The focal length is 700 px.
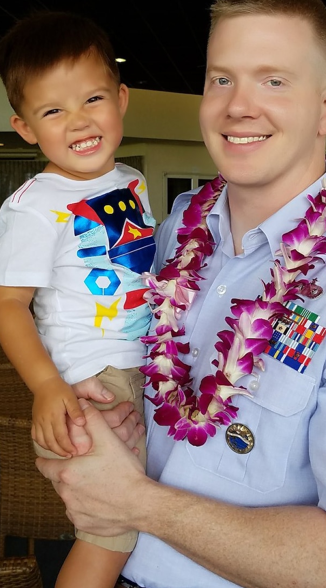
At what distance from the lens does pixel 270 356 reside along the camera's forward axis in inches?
48.8

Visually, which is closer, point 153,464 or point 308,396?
point 308,396

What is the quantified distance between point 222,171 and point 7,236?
482mm

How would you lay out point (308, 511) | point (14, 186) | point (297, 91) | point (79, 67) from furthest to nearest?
point (14, 186) → point (79, 67) → point (297, 91) → point (308, 511)

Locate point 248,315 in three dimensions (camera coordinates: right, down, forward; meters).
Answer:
(0.15, 0.04, 1.26)

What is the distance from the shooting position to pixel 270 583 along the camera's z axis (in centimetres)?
111

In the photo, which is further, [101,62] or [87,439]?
[101,62]

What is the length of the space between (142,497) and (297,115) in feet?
2.40

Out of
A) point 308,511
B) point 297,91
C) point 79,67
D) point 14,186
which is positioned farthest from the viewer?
point 14,186

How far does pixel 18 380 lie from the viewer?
3355mm

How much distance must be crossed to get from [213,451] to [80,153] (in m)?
0.74

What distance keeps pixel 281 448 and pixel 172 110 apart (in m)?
15.2

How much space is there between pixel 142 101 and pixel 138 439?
47.7 ft

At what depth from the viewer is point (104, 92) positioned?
160 cm

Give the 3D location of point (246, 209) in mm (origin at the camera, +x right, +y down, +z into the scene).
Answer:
(169, -173, 1406)

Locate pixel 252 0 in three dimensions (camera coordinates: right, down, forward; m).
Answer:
(0.17, -0.54, 1.25)

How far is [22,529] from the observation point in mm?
2669

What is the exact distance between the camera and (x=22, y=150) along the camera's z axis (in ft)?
63.6

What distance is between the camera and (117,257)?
1561mm

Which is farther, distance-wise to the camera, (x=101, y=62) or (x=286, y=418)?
(x=101, y=62)

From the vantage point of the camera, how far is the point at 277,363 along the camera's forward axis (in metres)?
1.23

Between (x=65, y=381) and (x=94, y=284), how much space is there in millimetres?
219

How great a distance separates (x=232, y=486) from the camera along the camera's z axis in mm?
1229
